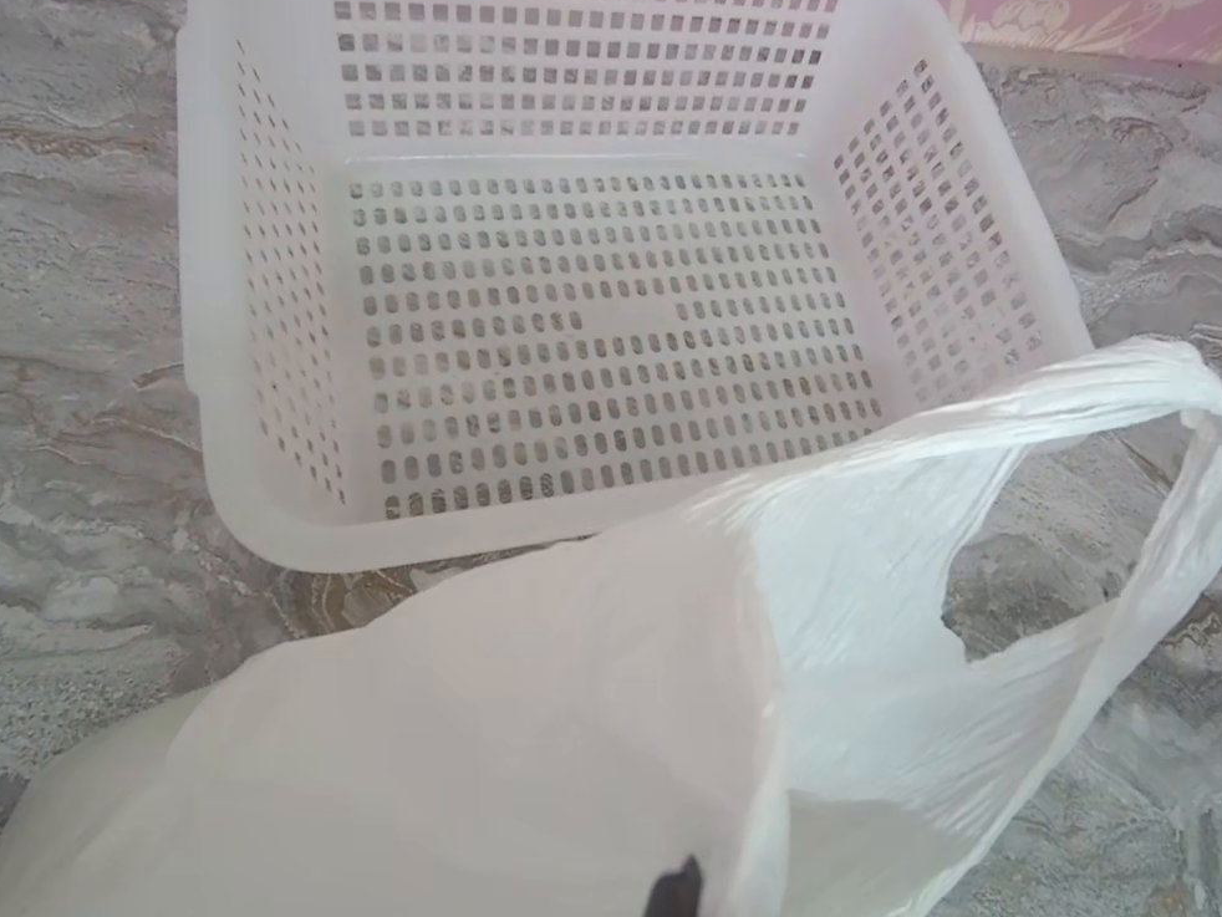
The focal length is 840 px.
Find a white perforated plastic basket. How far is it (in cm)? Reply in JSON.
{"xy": [616, 223], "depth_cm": 45.7}
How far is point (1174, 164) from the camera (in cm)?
62.0
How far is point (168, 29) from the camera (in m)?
0.433
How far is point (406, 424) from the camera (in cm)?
38.3
